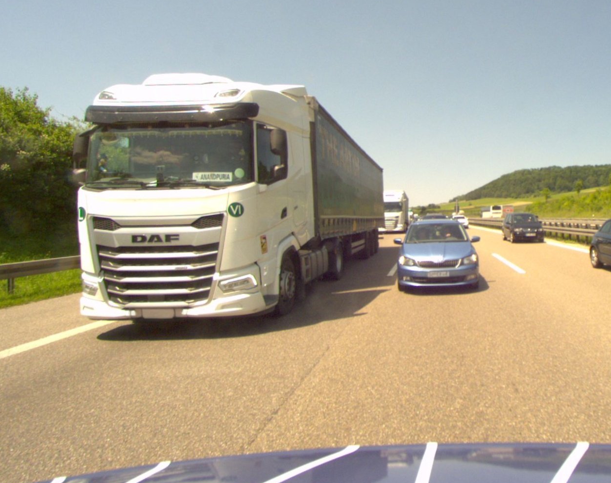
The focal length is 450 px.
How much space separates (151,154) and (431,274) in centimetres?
517

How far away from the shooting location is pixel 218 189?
635cm

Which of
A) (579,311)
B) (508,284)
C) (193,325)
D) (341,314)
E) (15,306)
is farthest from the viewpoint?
(15,306)

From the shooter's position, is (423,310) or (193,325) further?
(423,310)

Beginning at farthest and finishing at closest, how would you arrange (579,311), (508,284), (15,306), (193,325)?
(15,306)
(508,284)
(579,311)
(193,325)

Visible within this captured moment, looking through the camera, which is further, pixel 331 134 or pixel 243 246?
pixel 331 134

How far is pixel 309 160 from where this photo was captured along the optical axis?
29.6ft

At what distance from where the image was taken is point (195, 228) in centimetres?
629

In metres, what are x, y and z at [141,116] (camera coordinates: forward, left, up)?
(6.68, 2.02, 1.67)

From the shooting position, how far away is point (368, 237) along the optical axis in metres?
16.6

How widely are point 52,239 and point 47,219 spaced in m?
0.78

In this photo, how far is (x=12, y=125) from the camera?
57.3 feet

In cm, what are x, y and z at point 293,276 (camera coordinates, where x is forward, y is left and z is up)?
(810, 10, -60)

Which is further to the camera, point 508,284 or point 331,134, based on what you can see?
point 331,134

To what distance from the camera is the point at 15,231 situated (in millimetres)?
17594

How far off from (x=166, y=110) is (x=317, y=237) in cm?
394

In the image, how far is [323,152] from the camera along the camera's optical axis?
9800mm

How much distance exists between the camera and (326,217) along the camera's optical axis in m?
9.93

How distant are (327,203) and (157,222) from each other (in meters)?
4.46

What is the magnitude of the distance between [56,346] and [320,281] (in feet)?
14.0

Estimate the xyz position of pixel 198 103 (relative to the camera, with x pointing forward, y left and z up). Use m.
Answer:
(6.47, 1.30, 1.83)

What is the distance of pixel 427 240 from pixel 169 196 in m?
6.83

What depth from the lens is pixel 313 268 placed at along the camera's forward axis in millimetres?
9231
